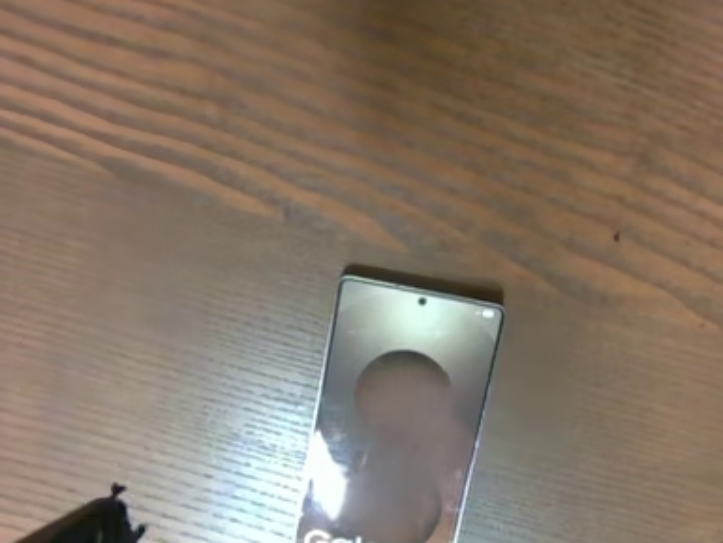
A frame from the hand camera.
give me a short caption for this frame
A smartphone lying face up on a brown wood-grain surface.

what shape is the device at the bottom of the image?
Rectangular with slightly rounded corners

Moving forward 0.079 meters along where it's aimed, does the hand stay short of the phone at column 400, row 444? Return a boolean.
True

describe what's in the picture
A phone with its screen lit sits on a brown wood-grain surface with a bright glare on it, partly cut off by the bottom edge, and a dark object pokes in at the lower left corner.

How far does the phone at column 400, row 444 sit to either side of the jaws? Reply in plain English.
I'd say 0.023 meters to the left.

